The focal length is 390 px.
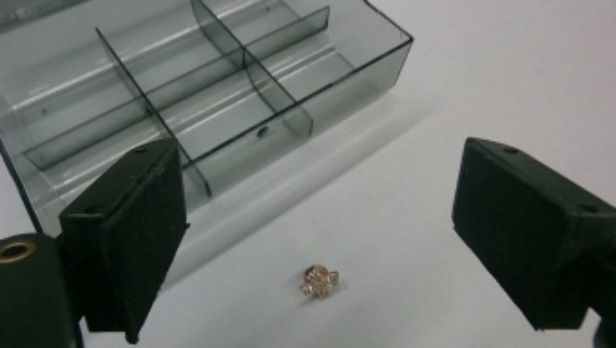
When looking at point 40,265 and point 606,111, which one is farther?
point 606,111

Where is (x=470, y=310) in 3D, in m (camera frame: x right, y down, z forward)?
(0.072, 0.061, 0.176)

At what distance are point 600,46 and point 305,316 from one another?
0.267 m

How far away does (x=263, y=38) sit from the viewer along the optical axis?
0.221m

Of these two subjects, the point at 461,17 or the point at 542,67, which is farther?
the point at 461,17

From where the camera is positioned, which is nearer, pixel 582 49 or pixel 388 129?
pixel 388 129

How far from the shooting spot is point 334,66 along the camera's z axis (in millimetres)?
243

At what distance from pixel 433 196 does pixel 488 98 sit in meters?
0.081

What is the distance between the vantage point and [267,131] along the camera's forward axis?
173 mm

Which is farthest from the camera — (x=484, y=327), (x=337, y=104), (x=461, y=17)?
(x=461, y=17)

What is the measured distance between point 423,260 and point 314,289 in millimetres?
54

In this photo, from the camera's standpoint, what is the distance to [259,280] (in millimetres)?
178

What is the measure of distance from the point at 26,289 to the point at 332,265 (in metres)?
0.138

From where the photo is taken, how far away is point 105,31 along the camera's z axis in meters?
0.220

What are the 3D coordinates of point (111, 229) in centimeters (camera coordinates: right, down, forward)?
(-3.5, 1.0, 6.9)

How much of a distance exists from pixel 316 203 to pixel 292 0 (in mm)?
144

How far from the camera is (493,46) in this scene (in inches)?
10.47

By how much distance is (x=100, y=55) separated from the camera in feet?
0.749

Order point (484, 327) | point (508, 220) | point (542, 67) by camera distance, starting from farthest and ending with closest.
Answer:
1. point (542, 67)
2. point (484, 327)
3. point (508, 220)

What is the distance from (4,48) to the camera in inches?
7.54

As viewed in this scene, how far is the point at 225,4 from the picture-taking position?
25.9 cm

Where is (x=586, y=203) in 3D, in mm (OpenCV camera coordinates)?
(52, 6, 75)

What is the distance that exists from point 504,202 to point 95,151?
18.7 cm
